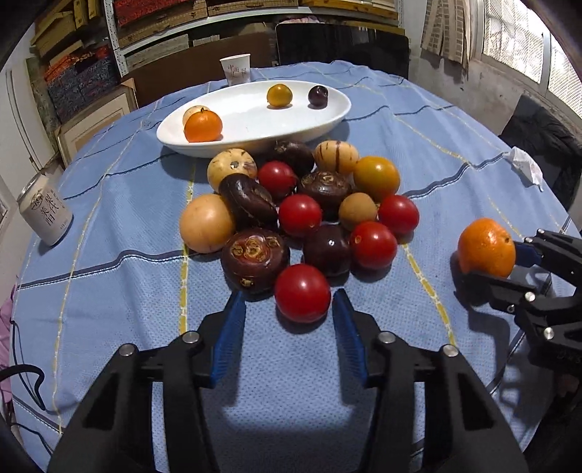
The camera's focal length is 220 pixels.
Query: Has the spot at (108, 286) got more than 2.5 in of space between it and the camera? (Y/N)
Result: Y.
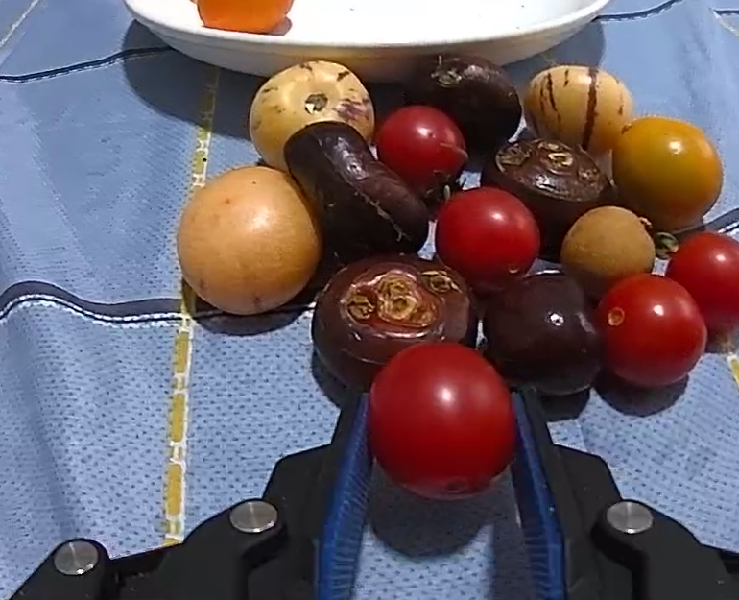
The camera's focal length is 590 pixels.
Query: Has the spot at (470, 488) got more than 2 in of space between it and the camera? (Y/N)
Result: Y.
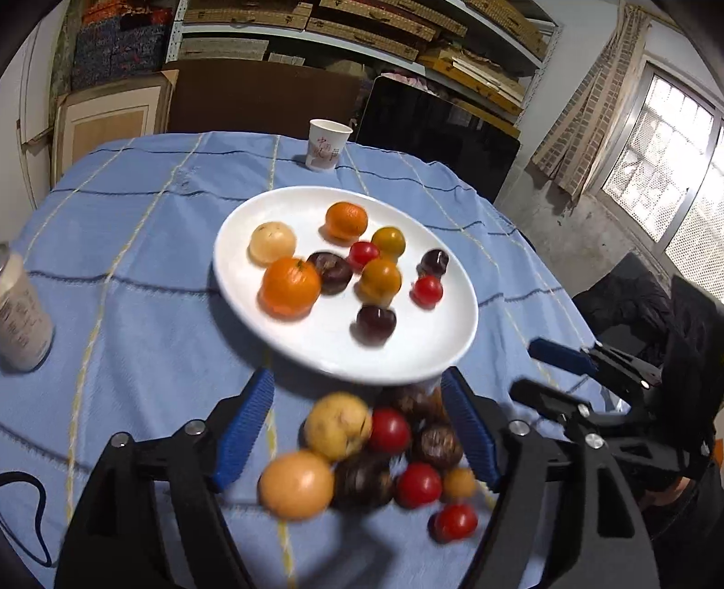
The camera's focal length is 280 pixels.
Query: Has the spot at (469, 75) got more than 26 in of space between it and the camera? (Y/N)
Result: Y.
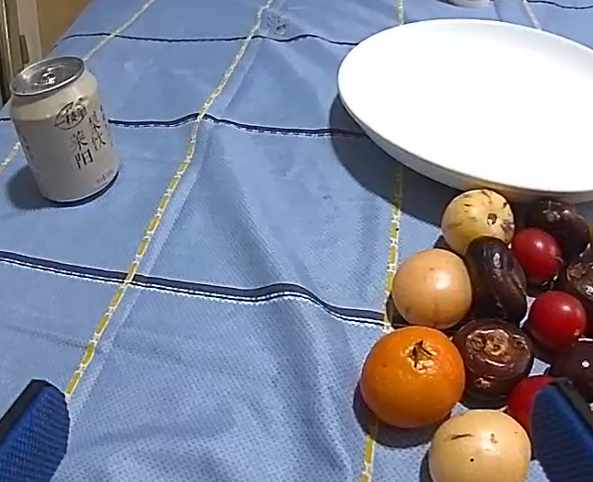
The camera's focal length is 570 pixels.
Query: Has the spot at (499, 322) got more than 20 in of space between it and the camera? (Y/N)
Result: N.
